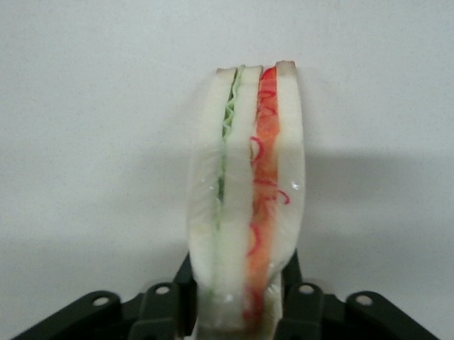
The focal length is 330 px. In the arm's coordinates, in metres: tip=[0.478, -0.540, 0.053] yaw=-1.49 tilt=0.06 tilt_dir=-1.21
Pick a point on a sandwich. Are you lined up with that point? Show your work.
Sandwich: pixel (246, 194)
Where the gripper would land: (245, 262)
Offset right in the image ≈ 0.001 m
Offset up in the image ≈ 0.041 m
Image right, in the arm's axes = (cos(yaw), sin(yaw)) = (cos(-1.49), sin(-1.49)) = (0.081, -0.997)
Image up, in the arm's axes = (-sin(yaw), cos(yaw)) = (0.997, 0.081)
Move = offset right × image right + offset up × image up = 0.001 × (0.081, -0.997) + 0.041 × (0.997, 0.081) = (0.041, 0.002) m
Target = tip + move = (0.478, -0.540) + (0.041, 0.002) = (0.519, -0.538) m
Length of the move = √(0.041² + 0.002²) = 0.041 m
Lined up (within 0.02 m)? 0.041 ≥ 0.02, so no
